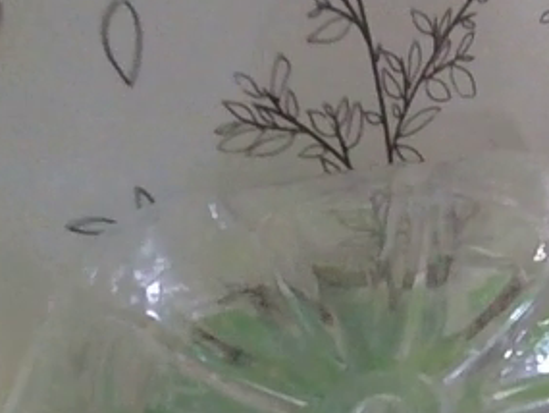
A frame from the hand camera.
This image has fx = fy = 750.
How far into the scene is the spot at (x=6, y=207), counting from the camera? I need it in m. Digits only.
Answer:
0.080
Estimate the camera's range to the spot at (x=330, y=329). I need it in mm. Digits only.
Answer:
88
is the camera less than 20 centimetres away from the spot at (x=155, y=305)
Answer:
Yep.
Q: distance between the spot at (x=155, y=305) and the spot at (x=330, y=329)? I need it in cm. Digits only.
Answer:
2.0
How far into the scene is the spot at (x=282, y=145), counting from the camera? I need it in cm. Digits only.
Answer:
8.6
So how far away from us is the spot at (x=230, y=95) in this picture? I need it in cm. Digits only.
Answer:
8.2
